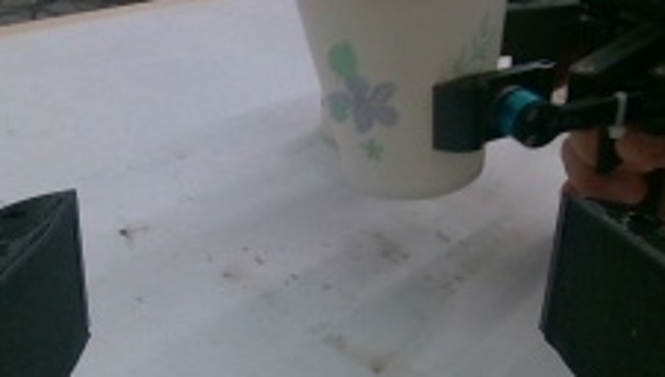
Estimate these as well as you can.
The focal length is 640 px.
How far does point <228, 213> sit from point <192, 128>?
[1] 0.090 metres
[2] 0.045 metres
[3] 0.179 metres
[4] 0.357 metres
1
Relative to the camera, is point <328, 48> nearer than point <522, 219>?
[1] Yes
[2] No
1
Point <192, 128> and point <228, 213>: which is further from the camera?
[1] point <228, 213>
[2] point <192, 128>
2
